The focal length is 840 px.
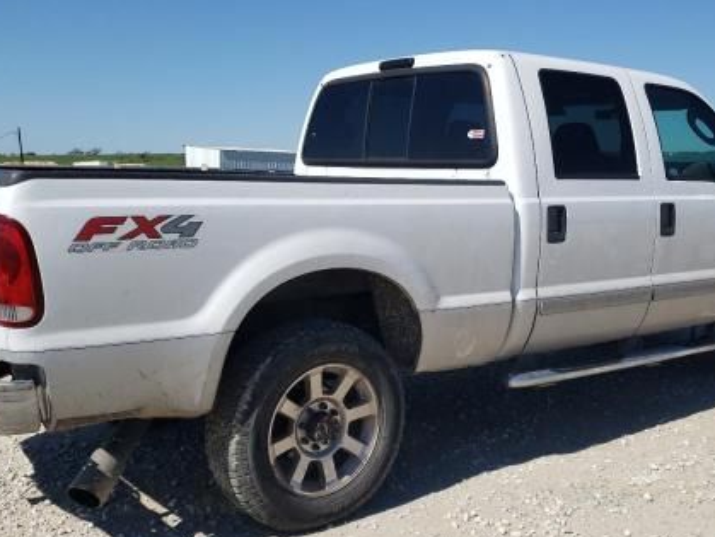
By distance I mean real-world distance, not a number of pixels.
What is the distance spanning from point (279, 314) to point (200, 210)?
2.52 ft

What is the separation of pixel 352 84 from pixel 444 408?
2.05 metres

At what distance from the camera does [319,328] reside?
3522 mm

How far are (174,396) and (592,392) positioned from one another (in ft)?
10.8

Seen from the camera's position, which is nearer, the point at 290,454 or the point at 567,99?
the point at 290,454

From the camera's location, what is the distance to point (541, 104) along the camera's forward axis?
4.25 metres

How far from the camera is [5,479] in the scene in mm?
4022

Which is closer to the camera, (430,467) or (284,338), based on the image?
(284,338)

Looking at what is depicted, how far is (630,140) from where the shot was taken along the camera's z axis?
467cm

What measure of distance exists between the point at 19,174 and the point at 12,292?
15.2 inches

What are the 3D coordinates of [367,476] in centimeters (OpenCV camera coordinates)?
(5, 92, 367)

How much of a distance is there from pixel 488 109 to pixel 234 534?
2.34 metres

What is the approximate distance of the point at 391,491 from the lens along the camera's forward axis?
3961mm

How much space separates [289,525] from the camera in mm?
3457

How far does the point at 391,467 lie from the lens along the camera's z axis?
3.92 meters

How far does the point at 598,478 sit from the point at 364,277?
5.24 ft

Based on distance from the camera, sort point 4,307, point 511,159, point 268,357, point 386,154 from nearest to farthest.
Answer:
point 4,307 → point 268,357 → point 511,159 → point 386,154

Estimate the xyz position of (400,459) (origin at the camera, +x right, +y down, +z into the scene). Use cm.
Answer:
(22, 100, 435)

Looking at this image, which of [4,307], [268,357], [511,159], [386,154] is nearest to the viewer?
[4,307]

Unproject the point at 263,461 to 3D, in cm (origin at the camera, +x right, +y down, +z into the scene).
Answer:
(-37, 77, 335)

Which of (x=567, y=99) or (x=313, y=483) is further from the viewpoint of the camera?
(x=567, y=99)

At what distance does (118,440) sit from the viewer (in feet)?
10.7

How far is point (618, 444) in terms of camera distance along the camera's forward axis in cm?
459
